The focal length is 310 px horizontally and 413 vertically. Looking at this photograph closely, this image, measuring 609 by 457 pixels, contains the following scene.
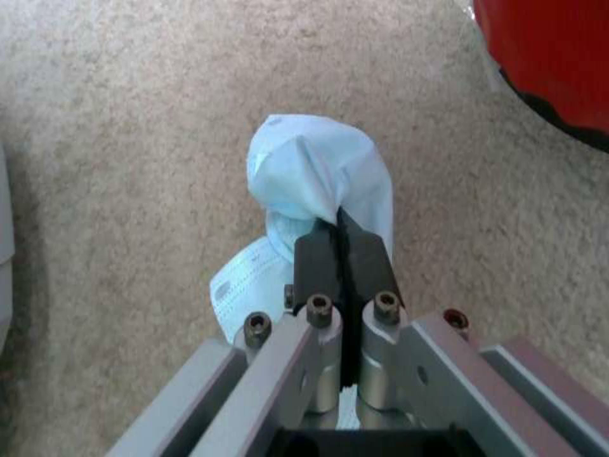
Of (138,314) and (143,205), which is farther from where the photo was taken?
(143,205)

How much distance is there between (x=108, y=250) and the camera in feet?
0.677

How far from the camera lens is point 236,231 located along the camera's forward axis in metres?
0.194

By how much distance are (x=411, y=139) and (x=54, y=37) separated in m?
0.358

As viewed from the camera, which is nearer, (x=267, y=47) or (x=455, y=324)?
(x=455, y=324)

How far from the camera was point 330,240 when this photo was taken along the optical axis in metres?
0.120

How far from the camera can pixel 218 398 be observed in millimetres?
70

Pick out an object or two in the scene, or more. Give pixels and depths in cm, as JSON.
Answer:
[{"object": "light-blue cloth", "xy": [317, 172], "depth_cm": 12.8}]

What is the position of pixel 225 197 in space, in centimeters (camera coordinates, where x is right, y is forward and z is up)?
(-5.3, 20.5, 1.6)

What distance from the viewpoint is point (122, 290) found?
194mm

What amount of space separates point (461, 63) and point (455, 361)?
7.65 inches

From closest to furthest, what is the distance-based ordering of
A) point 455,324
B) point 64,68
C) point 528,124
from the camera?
point 455,324 → point 528,124 → point 64,68

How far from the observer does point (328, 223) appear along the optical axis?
0.420 feet

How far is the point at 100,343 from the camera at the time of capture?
18.4 cm

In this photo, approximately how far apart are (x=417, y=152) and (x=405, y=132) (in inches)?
0.55

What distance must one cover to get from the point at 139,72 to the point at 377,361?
0.276 metres

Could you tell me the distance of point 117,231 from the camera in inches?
8.30

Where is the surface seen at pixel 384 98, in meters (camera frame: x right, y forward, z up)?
(0.054, 0.211, 0.067)
